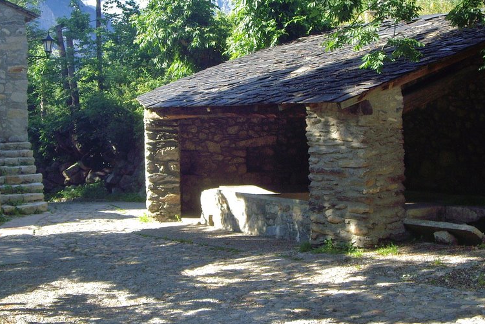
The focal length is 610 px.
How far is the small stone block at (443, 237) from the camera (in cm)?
687.5
